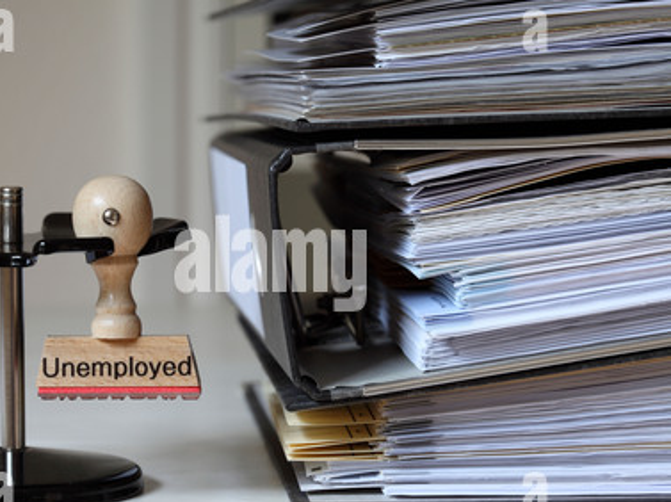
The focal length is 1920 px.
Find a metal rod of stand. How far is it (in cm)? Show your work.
Pixel: (11, 323)
Edge pixels: (11, 187), (11, 476)
Apparent size = 476 − 187 = 289 px
Real size ≈ 12.3 cm
Distance from the camera = focal length × real size / apparent size = 1920 × 12.3 / 289 = 81.7 cm
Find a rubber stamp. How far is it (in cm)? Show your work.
Pixel: (116, 312)
Edge pixels: (113, 177), (120, 397)
Apparent size = √((120 − 113)² + (397 − 177)²) = 220 px
Real size ≈ 9.1 cm
Distance from the camera = focal length × real size / apparent size = 1920 × 9.1 / 220 = 79.4 cm
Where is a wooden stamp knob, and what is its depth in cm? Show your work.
Pixel: (129, 241)
Edge pixels: (113, 177), (118, 339)
Apparent size = √((118 − 113)² + (339 − 177)²) = 162 px
Real size ≈ 6.7 cm
Distance from the camera = focal length × real size / apparent size = 1920 × 6.7 / 162 = 79.4 cm
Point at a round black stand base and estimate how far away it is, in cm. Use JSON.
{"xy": [13, 479], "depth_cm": 79.9}
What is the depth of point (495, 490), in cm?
82.0
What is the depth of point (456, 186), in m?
0.810
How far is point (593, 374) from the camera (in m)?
0.832
